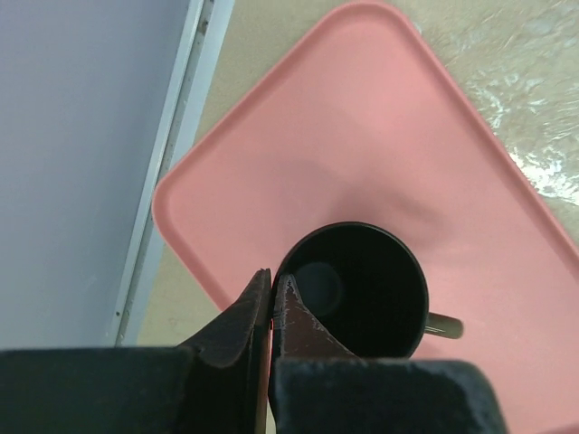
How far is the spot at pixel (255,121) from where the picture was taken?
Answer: Around 23.5 centimeters
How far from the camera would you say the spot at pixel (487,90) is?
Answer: Around 19.6 centimeters
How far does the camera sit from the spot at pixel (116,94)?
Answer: Around 24.7 centimeters
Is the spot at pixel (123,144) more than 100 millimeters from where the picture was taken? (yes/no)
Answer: Yes
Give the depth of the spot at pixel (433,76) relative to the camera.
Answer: Around 19.7 centimeters
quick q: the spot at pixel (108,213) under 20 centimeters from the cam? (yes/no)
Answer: No
